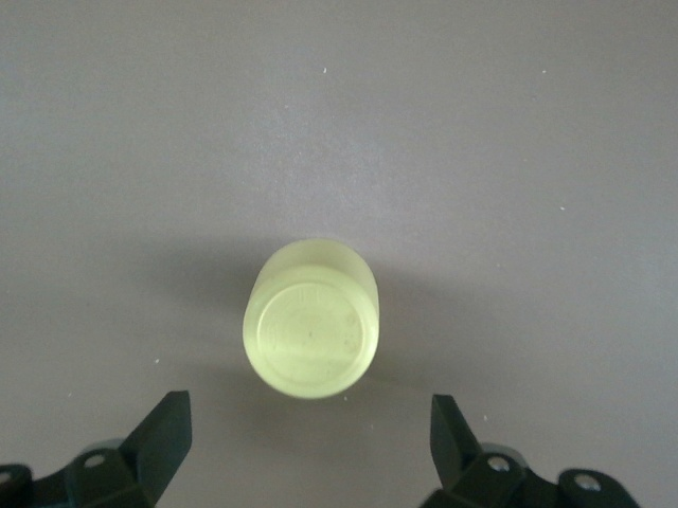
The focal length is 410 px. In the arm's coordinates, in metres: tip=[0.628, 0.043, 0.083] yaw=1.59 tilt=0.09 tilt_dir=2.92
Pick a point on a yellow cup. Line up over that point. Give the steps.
Yellow cup: pixel (314, 329)
Where the gripper would land: (315, 397)
Offset right in the picture ≈ 0.001 m
Offset up in the picture ≈ 0.029 m
Picture right, in the arm's axes = (cos(yaw), sin(yaw)) = (cos(1.59), sin(1.59)) = (-0.019, 1.000)
Picture up, in the arm's axes = (-sin(yaw), cos(yaw)) = (-1.000, -0.019)
Move = offset right · picture right + offset up · picture up = 0.001 · (-0.019, 1.000) + 0.029 · (-1.000, -0.019) = (-0.029, 0.000) m
Goal = tip + move = (0.628, 0.043) + (-0.029, 0.000) = (0.599, 0.043) m
Length of the move = √((-0.029)² + 0.000²) = 0.029 m
Lined up to begin with (within 0.02 m)? 0.029 ≥ 0.02, so no
